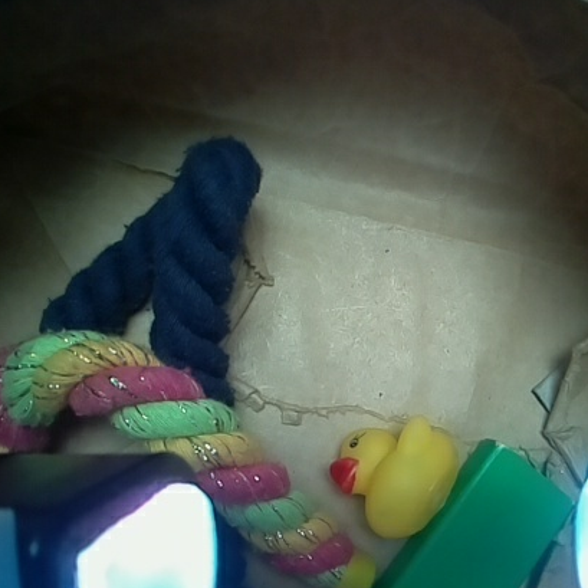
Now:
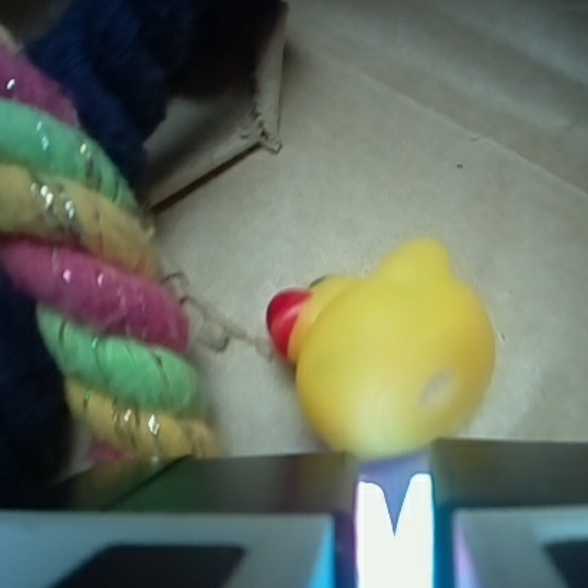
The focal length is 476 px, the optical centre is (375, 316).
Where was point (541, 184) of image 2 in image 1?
[439, 245]
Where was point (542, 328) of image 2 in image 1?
[467, 338]
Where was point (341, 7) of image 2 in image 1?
[268, 157]
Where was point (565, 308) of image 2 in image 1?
[476, 320]
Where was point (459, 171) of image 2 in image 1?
[388, 255]
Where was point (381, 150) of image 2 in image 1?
[336, 257]
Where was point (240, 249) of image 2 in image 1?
[280, 358]
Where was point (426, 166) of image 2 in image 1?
[367, 258]
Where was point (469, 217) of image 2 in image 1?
[405, 284]
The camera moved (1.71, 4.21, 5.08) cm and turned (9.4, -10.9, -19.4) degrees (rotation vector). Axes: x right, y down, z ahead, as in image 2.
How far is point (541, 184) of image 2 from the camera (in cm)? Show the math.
Match in image 1: (439, 245)
Lens distortion: small
With the camera's turn undone = (439, 245) rotated by (-9.4, 10.9, 19.4) degrees = (540, 363)
Parallax in y = 363 - 184 = 179 px
Pixels from centre = 363 - 316 = 47 px
Depth = (focal length * move down - pixels from centre * move ahead) / parallax = (476 * 4.21 - 47 * 5.08) / 179 = (2003.96 - 238.76) / 179 = 1765.2 / 179 = 9.9 cm
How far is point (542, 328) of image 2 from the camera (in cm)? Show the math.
Match in image 1: (467, 338)
Lens distortion: small
With the camera's turn undone = (467, 338) rotated by (-9.4, 10.9, 19.4) degrees = (540, 468)
Parallax in y = 468 - 328 = 140 px
Pixels from centre = 468 - 316 = 152 px
Depth = (focal length * move down - pixels from centre * move ahead) / parallax = (476 * 4.21 - 152 * 5.08) / 140 = (2003.96 - 772.16) / 140 = 1231.8 / 140 = 8.8 cm
